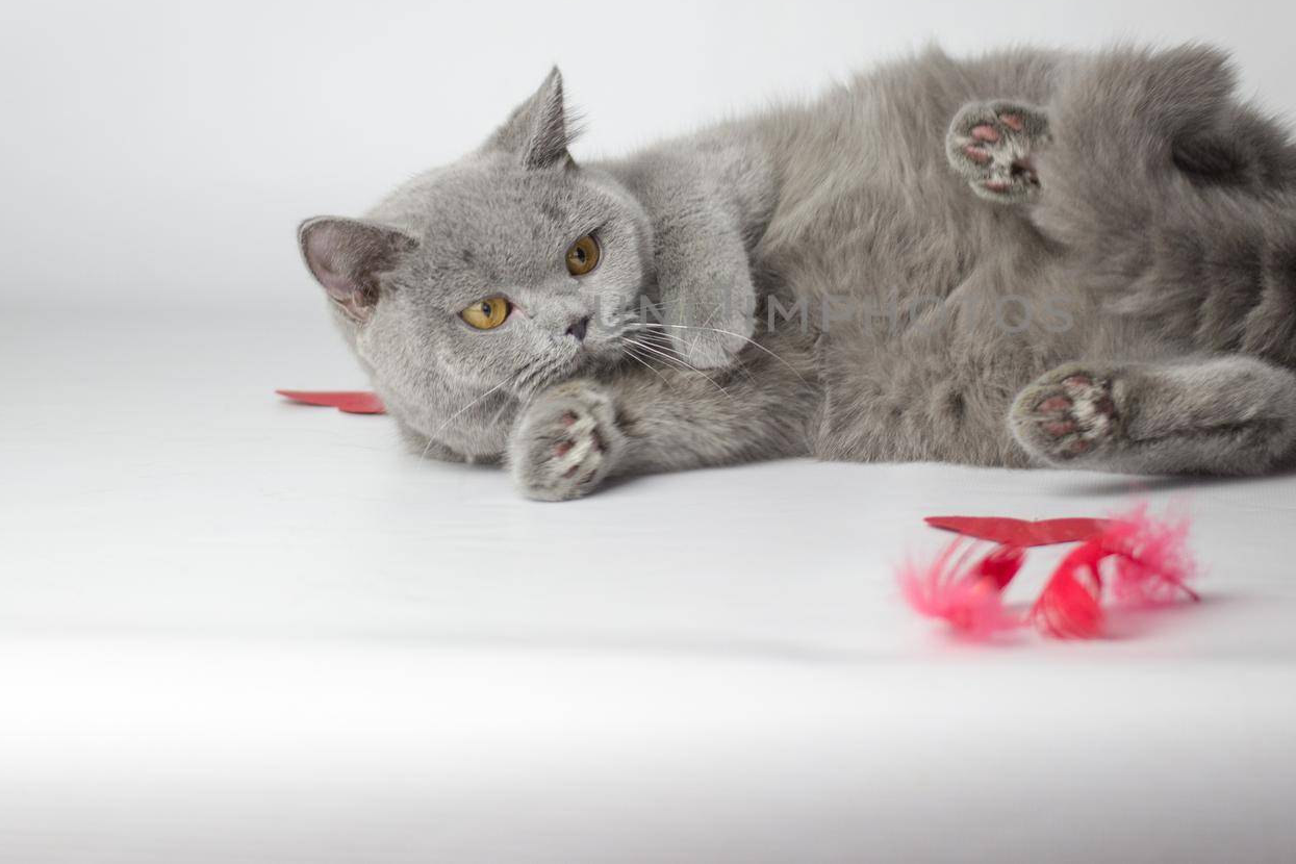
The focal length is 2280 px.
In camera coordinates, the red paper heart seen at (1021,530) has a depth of 0.861 m.
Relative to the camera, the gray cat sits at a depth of 0.992 m.
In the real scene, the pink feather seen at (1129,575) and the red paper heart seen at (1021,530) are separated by 0.075 m, point to point.
